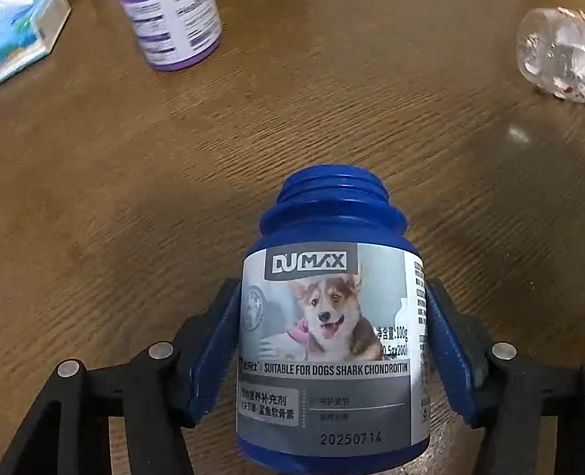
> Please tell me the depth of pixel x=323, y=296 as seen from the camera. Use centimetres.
Roughly 8.5 cm.
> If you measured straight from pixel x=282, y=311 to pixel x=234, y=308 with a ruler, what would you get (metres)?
Roughly 0.020 m.
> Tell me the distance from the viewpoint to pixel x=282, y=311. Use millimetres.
Roughly 87 mm.
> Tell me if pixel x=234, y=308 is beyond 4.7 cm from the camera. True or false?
True.
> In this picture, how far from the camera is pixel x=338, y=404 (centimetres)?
Roughly 7.6 cm.
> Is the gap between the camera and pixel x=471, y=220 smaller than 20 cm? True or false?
True.
